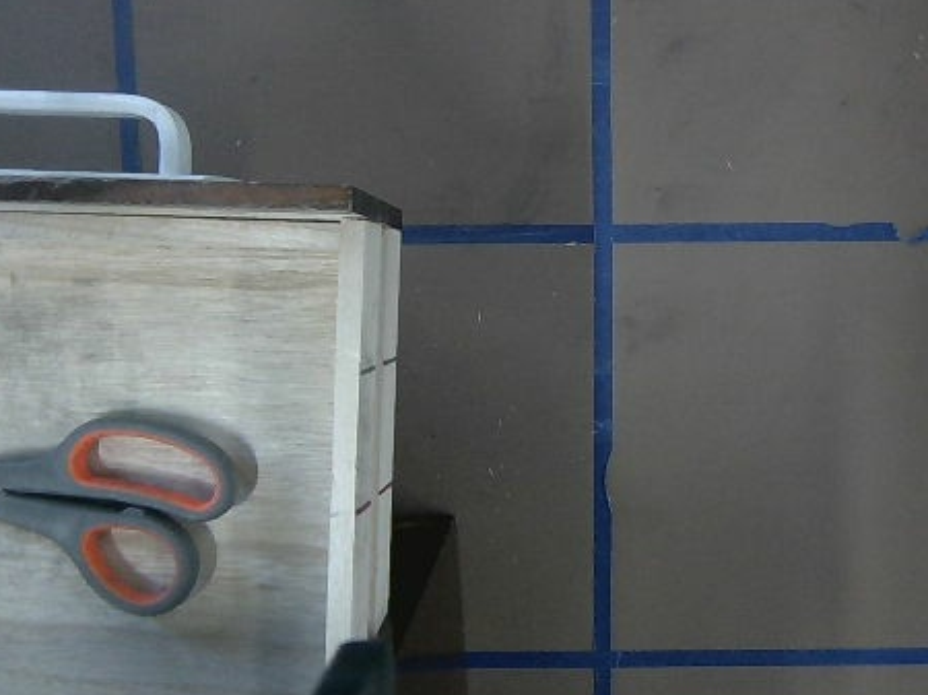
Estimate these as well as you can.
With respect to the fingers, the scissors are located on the left.
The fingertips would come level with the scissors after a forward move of 0.217 meters.
